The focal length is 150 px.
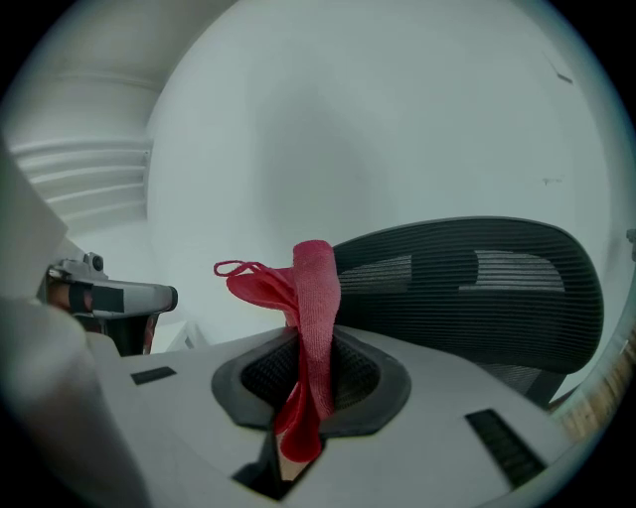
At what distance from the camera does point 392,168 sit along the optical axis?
21.3cm

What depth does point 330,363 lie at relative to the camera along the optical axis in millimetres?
85

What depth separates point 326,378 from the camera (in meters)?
0.083

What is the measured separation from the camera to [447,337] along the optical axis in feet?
0.404

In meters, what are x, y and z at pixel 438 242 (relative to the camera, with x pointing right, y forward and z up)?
(0.116, 0.121, 0.008)

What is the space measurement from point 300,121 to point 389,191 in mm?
227

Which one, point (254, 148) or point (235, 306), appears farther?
point (235, 306)

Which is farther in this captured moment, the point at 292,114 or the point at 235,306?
the point at 235,306

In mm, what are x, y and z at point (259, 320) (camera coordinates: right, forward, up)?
(-189, 447, -230)

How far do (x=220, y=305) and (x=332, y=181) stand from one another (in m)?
0.633

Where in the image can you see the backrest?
(467, 283)

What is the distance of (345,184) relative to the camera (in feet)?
0.823

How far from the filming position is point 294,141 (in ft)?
0.871

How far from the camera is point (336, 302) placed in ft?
0.312

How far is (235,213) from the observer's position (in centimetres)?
37.8

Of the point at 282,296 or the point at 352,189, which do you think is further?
the point at 352,189

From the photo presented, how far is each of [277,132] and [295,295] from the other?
1.137 ft

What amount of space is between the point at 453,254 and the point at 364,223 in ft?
0.517
